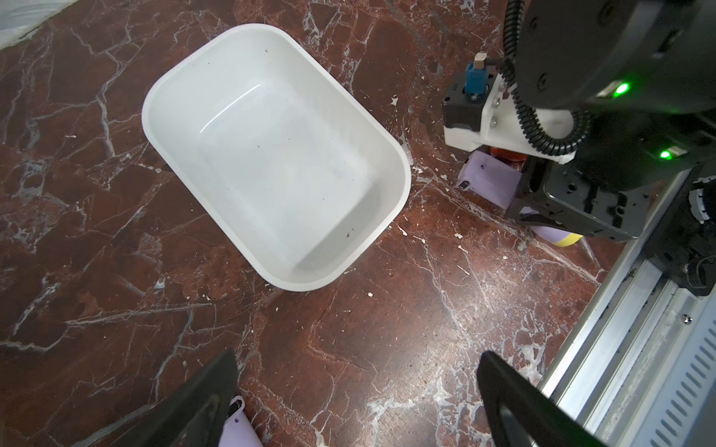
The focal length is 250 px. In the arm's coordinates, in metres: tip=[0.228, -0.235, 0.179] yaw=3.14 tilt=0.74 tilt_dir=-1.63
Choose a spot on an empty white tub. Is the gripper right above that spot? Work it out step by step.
Empty white tub: pixel (162, 97)
Going straight down, the gripper lands at: (348, 320)
Offset right in the picture ~ -0.182 m
Offset up in the picture ~ 0.199 m
Picture right, in the arm's axes = (cos(yaw), sin(yaw)) = (cos(3.14), sin(3.14)) = (-1.000, 0.002)
Picture up, in the arm's axes = (-sin(yaw), cos(yaw)) = (-0.002, -1.000)
Move = offset right * picture right + offset up * picture up = -0.182 * (-1.000, 0.002) + 0.199 * (-0.002, -1.000) = (0.182, -0.199) m
Target = tip + move = (0.228, -0.235) + (0.182, -0.199) = (0.410, -0.434) m
Distance to move = sqrt(0.182**2 + (-0.199)**2) = 0.270 m
Lined up (within 0.02 m)? 0.270 >= 0.02, so no
